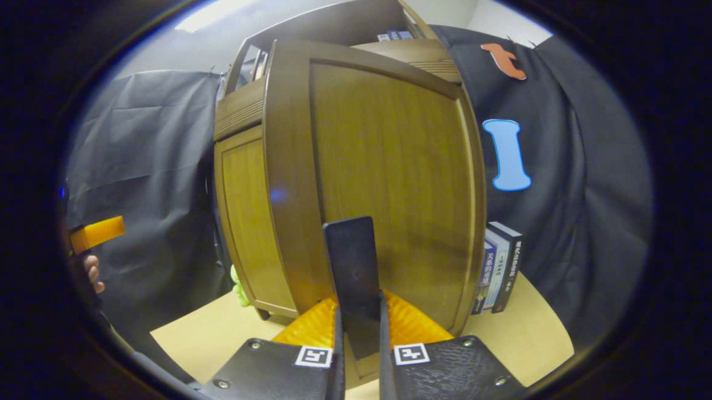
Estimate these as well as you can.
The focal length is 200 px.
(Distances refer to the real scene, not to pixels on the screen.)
measured distance the spot at pixel (x=276, y=341) to the spot at pixel (x=361, y=82) - 203 millimeters.
which farther the spot at pixel (x=390, y=131) vs the spot at pixel (x=529, y=231) - The spot at pixel (x=529, y=231).
farther object (the spot at pixel (x=407, y=124) | the spot at pixel (x=276, y=341)) - The spot at pixel (x=407, y=124).
estimated depth of the spot at pixel (x=401, y=277) - 151 millimeters.
